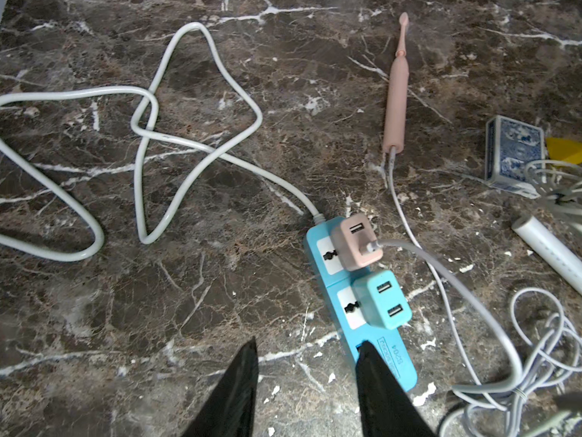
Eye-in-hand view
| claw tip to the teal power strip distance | 6.1 inches |
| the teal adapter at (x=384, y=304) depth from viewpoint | 7.9 inches |
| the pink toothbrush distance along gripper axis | 10.2 inches |
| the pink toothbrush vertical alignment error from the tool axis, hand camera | 0.9 inches up |
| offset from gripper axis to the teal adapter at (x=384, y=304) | 2.5 inches to the right and 2.6 inches down |
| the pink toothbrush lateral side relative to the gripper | right |
